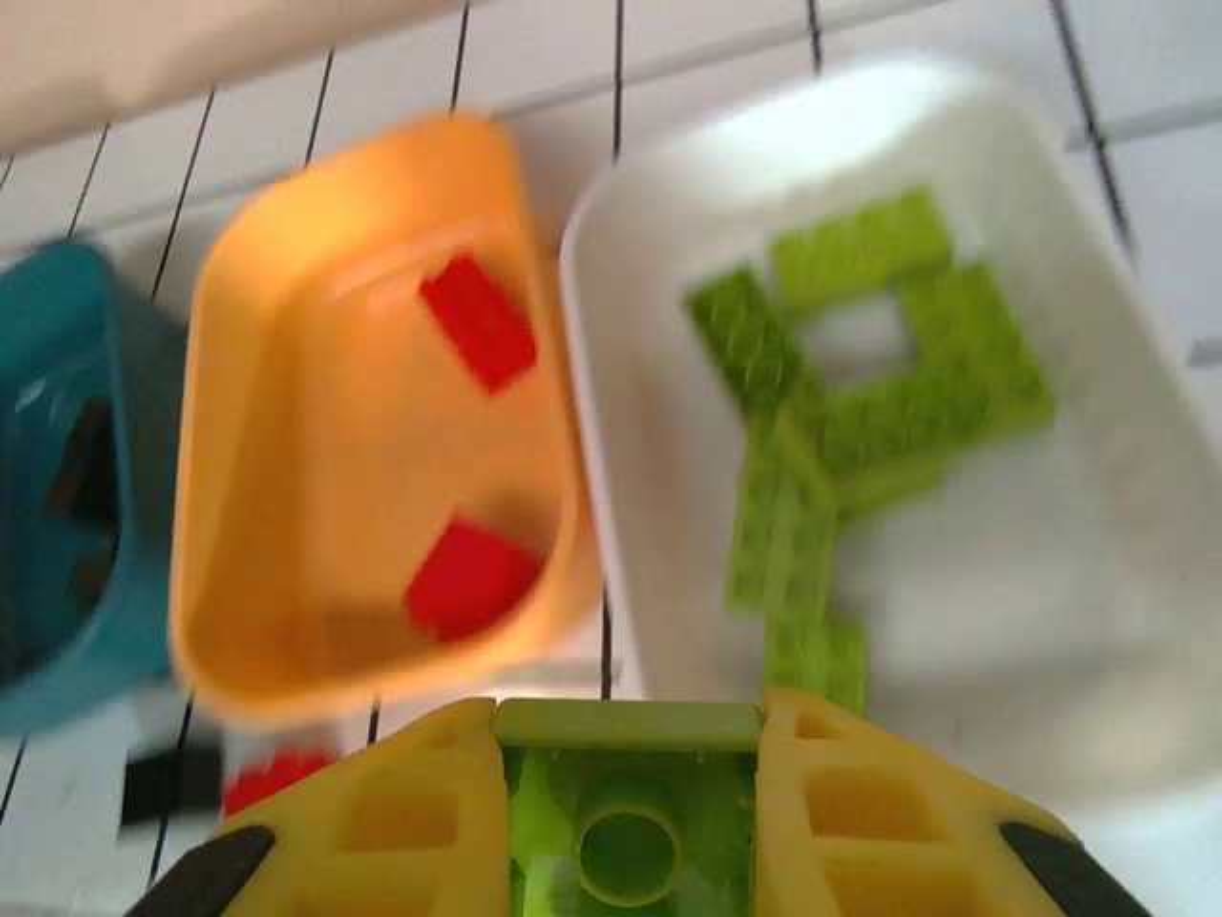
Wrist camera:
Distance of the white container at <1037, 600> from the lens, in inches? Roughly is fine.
9
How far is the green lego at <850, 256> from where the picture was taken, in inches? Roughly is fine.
11
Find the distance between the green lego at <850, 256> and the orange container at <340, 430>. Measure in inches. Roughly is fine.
9
